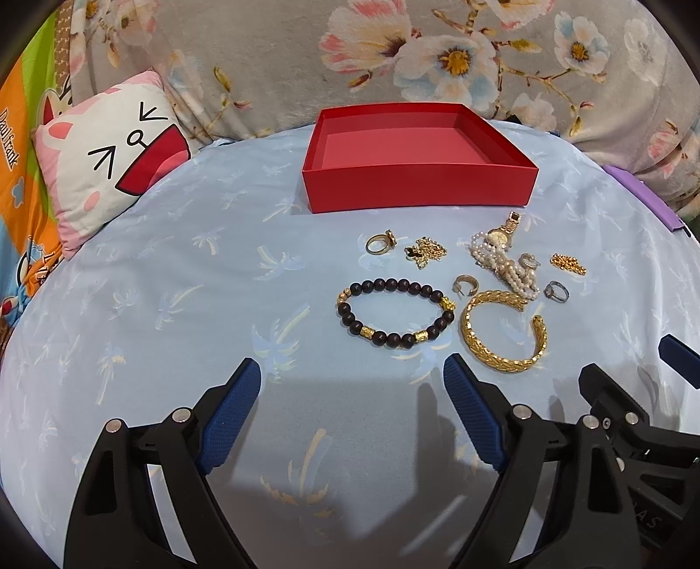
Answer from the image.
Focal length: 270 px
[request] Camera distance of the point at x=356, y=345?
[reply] 6.0 in
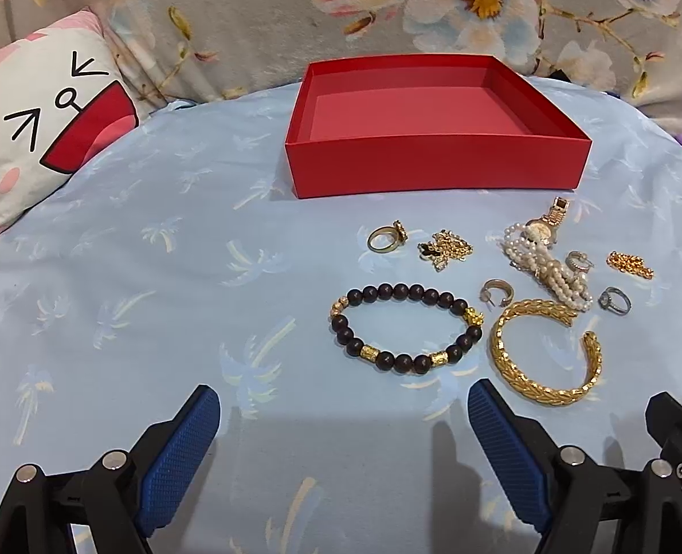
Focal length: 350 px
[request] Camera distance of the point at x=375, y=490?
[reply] 4.5 in
